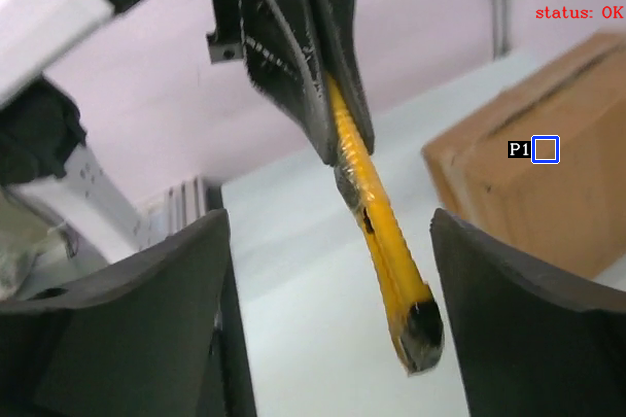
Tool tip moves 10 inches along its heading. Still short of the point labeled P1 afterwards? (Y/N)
N
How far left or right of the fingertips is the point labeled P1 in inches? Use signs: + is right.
+8.0
